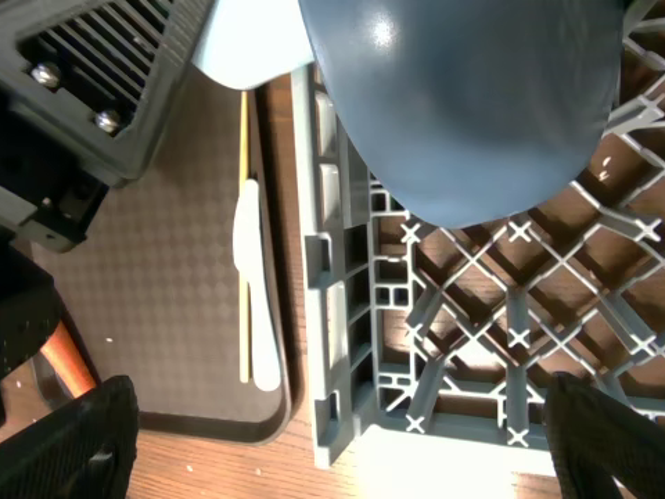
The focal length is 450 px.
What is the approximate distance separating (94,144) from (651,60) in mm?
282

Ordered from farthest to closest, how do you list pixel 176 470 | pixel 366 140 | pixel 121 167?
pixel 176 470
pixel 121 167
pixel 366 140

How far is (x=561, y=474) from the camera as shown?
9.3cm

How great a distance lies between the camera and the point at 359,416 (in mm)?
304

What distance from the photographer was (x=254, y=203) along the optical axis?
35.2cm

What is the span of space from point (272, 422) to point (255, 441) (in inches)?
0.95

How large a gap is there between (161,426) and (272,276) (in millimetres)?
209

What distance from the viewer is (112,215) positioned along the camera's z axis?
0.419 metres

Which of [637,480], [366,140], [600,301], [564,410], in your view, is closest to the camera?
[637,480]

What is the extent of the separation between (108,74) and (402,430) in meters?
0.283

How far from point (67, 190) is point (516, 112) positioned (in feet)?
0.505

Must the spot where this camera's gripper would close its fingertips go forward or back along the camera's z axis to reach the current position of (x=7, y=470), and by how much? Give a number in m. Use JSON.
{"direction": "back", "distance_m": 0.031}

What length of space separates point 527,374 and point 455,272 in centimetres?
8.8

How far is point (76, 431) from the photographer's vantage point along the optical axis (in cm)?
7.9

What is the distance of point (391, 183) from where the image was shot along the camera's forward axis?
5.86 inches

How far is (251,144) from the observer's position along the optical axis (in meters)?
0.354

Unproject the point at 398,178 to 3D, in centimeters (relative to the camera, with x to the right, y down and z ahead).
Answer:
(2.1, -2.3, 14.5)

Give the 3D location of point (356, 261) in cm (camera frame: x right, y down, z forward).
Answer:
(1.7, 0.8, 31.2)

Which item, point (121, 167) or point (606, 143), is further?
point (606, 143)

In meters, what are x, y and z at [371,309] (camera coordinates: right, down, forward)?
(0.029, 0.043, 0.325)

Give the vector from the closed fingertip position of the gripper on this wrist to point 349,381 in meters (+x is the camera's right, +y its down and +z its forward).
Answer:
(0.009, 0.051, 0.197)

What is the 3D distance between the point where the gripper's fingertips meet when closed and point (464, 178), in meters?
0.083

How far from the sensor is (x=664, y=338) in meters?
0.261

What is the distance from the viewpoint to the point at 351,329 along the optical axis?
301 mm

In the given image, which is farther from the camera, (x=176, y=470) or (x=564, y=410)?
(x=176, y=470)

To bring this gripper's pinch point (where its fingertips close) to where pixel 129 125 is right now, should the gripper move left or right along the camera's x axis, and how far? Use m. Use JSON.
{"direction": "left", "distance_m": 0.070}

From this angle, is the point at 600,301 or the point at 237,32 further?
the point at 600,301
